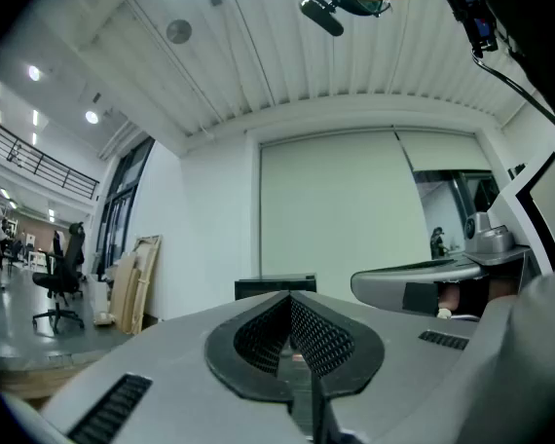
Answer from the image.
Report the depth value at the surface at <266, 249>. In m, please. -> It's about 1.42 metres away.
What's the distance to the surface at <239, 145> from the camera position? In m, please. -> 1.68 metres, roughly.
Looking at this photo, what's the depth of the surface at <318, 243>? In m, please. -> The surface at <318, 243> sits about 1.32 metres away.
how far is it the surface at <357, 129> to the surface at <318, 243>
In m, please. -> About 1.49 metres, straight-line.
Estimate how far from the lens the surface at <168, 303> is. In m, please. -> Around 1.36 metres.
